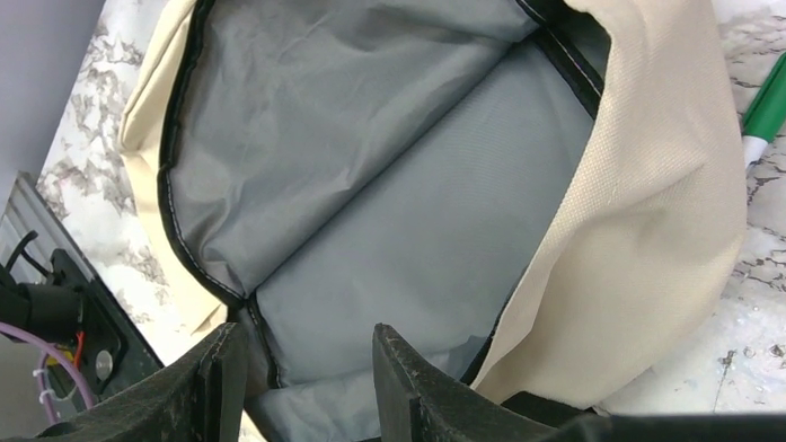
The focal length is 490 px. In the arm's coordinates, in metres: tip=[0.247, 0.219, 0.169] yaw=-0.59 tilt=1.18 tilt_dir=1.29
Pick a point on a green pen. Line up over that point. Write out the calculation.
Green pen: pixel (778, 94)
Spot straight below the gripper: (467, 348)
Offset right in the image: about 0.135 m
Offset up in the image: about 0.100 m
Image right, in the arm's axes = (cos(yaw), sin(yaw)) = (cos(-0.59), sin(-0.59)) = (0.831, -0.556)
Image up, in the arm's axes = (-sin(yaw), cos(yaw)) = (0.556, 0.831)
Move = offset right * image right + offset up * image up = 0.135 * (0.831, -0.556) + 0.100 * (0.556, 0.831) = (0.168, 0.008) m
New position = tip + move = (0.247, 0.219) + (0.168, 0.008) = (0.415, 0.227) m
Length of the move = sqrt(0.168^2 + 0.008^2) = 0.168 m
Already lined up (within 0.02 m)? 0.168 >= 0.02, so no
